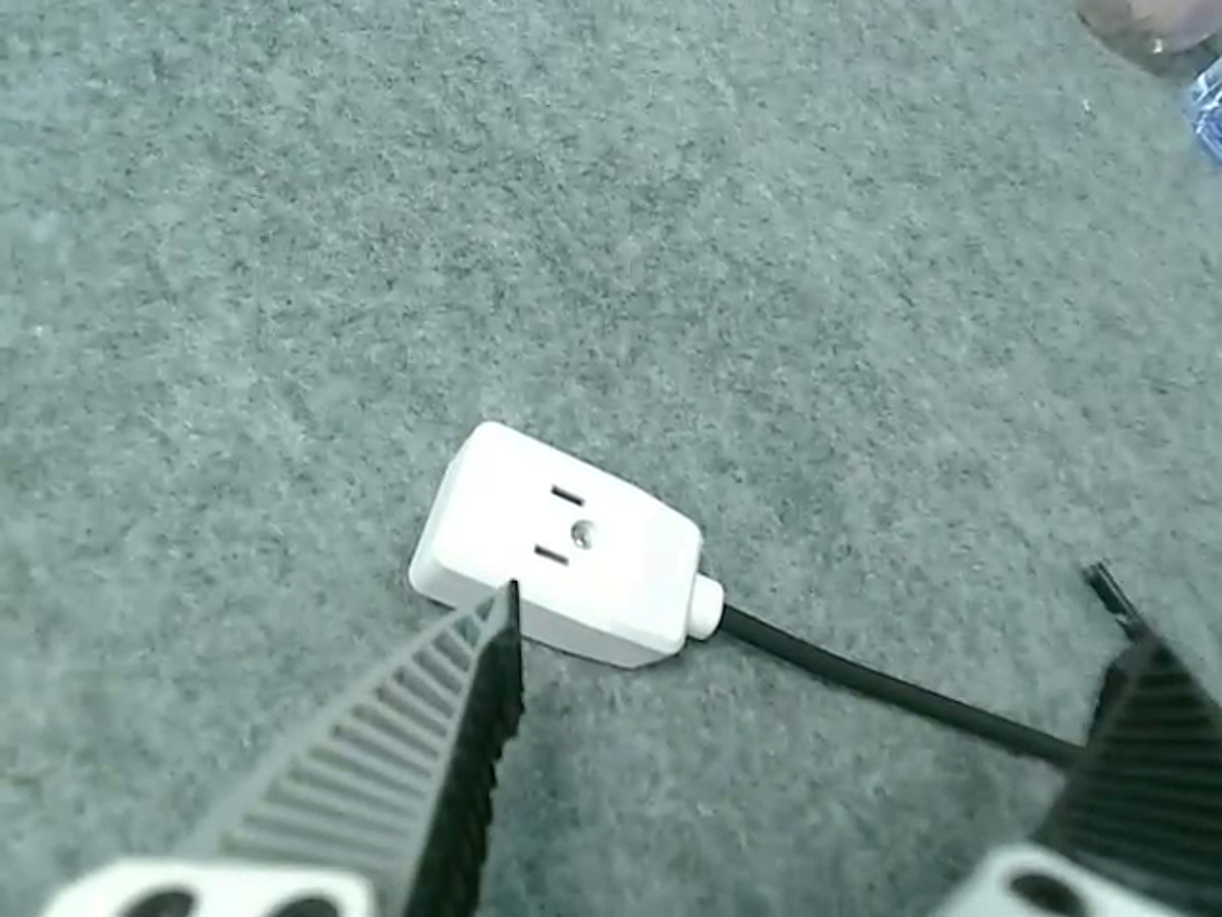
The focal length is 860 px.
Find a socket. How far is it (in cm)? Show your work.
Pixel: (564, 543)
Opposite edges: (436, 500), (718, 612)
Apparent size = sqrt((718 - 436)^2 + (612 - 500)^2) = 303 px
Actual size ≈ 5.7 cm
Distance = focal length * actual size / apparent size = 860 * 5.7 / 303 = 16.2 cm
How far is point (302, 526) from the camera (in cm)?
15.4
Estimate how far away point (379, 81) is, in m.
0.207
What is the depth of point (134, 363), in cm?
15.7
